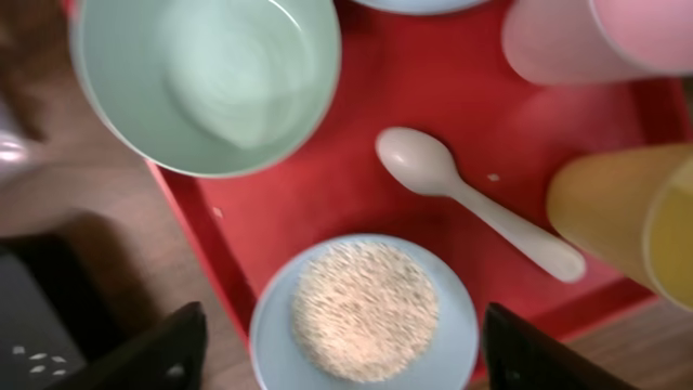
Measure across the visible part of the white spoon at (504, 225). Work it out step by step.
Actual size: about 15.9 cm
Opposite edges: (381, 133), (577, 280)
Apparent size = sqrt((577 - 381)^2 + (280 - 133)^2) = 245 px
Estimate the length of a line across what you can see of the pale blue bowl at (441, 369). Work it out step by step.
Actual size: about 11.4 cm
Opposite edges: (253, 312), (474, 312)
Apparent size = 474 - 253 = 221 px
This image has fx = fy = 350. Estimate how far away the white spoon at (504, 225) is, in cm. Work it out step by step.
Distance from the camera = focal length * actual size / apparent size = 350 * 15.9 / 245 = 22.7 cm
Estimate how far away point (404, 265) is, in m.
0.210
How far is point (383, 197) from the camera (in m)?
0.220
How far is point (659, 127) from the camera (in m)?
0.216
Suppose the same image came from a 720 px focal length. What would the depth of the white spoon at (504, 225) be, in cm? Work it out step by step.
Distance from the camera = focal length * actual size / apparent size = 720 * 15.9 / 245 = 46.7 cm
